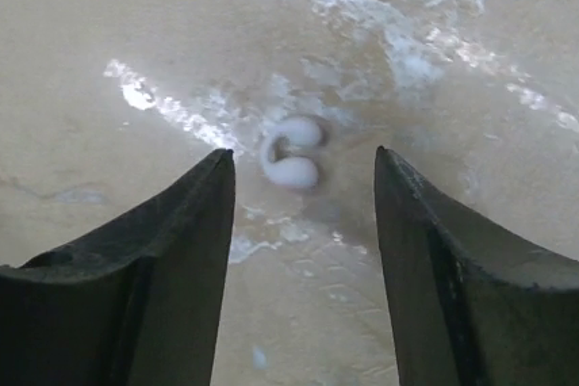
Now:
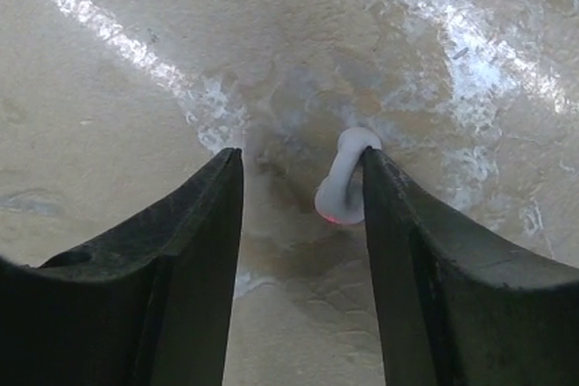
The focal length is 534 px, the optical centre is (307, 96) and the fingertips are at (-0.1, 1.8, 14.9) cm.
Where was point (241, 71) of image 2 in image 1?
[235, 79]
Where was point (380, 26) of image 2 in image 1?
[335, 37]
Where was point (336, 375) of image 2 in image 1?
[323, 324]
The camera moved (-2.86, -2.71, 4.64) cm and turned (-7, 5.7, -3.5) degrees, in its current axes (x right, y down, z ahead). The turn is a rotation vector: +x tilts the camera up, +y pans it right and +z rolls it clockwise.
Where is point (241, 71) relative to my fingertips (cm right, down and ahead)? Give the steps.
Same point in image 1: (235, 79)
Lens distortion: small
Without the rotation = (235, 79) rotated by (7, -5.7, 3.5) degrees = (182, 6)
Parallax in y = 6 - 71 = -65 px
Pixels from centre = 6 - 96 = -90 px
Depth = (focal length × move down - pixels from centre × move ahead) / parallax = (534 × (-2.71) - (-90) × 4.64) / (-65) = (-1447.14 - (-417.6)) / (-65) = -1029.54 / (-65) = 15.8 cm
Right of the camera = (x - centre x) × depth / focal length = (241 - 307) × 15.8 / 534 = -2.0 cm
Down from the camera = (y - centre y) × depth / focal length = (71 - 96) × 15.8 / 534 = -0.7 cm
Offset = (right, down, depth) - fingertips = (-2.0, -0.7, 15.8) - (-0.1, 1.8, 14.9) = (-1.9, -2.5, 0.9) cm
Between the fingers? no
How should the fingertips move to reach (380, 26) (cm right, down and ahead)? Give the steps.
Same point in image 1: (335, 37)
Lens distortion: small
Without the rotation = (335, 37) rotated by (7, -5.7, 3.5) degrees = (287, -30)
Parallax in x = 287 - 380 = -93 px
Pixels from centre = 287 - 307 = -20 px
Depth = (focal length × move right - pixels from centre × move ahead) / parallax = (534 × (-2.86) - (-20) × 4.64) / (-93) = (-1527.24 - (-92.8)) / (-93) = -1434.44 / (-93) = 15.4 cm
Right of the camera = (x - centre x) × depth / focal length = (380 - 307) × 15.4 / 534 = 2.1 cm
Down from the camera = (y - centre y) × depth / focal length = (26 - 96) × 15.4 / 534 = -2.0 cm
Offset = (right, down, depth) - fingertips = (2.1, -2.0, 15.4) - (-0.1, 1.8, 14.9) = (2.2, -3.8, 0.5) cm
Between the fingers? no
